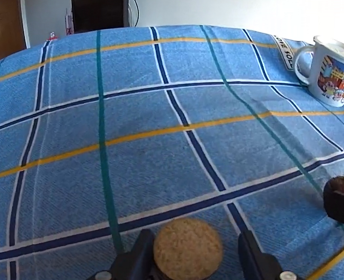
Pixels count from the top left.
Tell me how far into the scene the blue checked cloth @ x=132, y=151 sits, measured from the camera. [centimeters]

17.5 cm

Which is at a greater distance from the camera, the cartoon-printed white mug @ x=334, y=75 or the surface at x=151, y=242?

the cartoon-printed white mug @ x=334, y=75

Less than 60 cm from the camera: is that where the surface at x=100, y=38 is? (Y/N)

Y

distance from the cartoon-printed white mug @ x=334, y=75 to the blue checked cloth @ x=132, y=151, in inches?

11.8 in

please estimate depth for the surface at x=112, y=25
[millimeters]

1373 mm

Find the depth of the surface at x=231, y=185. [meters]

0.150 m

